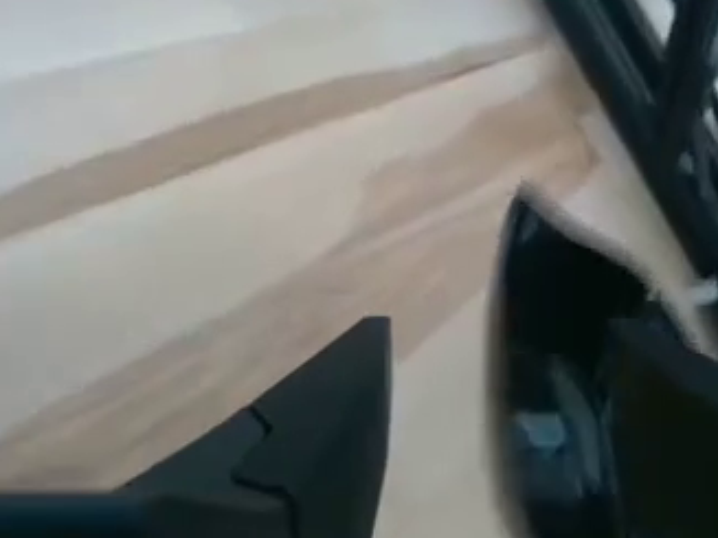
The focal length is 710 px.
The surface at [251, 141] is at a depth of 25.1 cm.
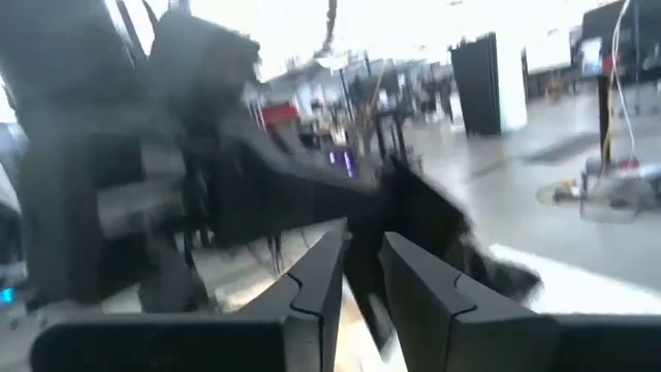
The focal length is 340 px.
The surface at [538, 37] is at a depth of 443.4 cm.
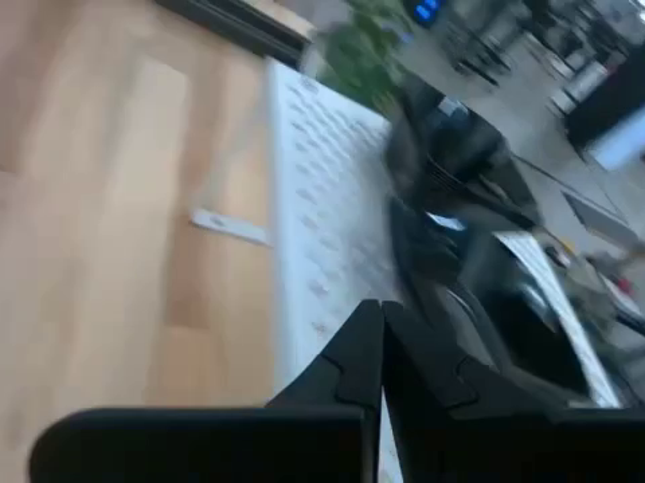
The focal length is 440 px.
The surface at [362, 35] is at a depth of 46.0 cm.
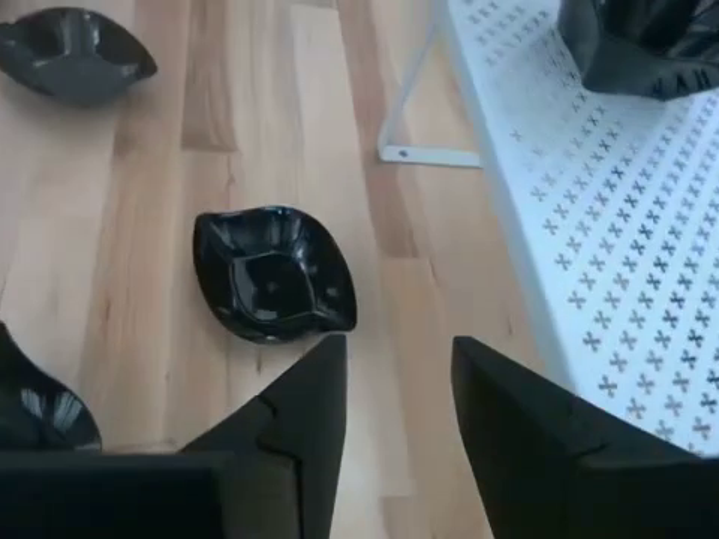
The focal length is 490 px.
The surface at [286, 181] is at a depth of 34.8 cm.
